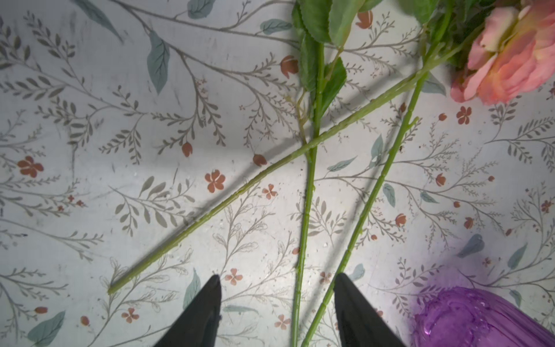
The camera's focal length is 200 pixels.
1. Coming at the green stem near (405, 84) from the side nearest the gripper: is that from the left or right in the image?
Left.
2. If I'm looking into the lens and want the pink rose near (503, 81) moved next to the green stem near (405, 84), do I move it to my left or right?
Right.
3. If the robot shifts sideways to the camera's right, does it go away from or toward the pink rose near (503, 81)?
Toward.
